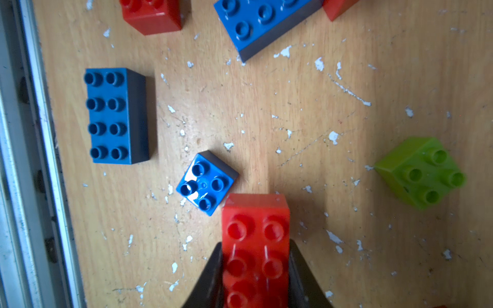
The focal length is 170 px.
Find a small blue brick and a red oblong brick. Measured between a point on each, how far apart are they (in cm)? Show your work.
Small blue brick: at (206, 182), depth ~ 11.9 cm
Red oblong brick: at (255, 221), depth ~ 7.6 cm
Difference across the image ~ 3.3 cm
Depth difference = 11.9 - 7.6 = 4.3 cm
Straight-line distance = sqrt(difference across the image**2 + depth difference**2) = sqrt(3.3**2 + 4.3**2) = 5.4 cm
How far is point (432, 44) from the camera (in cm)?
11.2
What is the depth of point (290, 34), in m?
0.120
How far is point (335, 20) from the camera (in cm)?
11.6
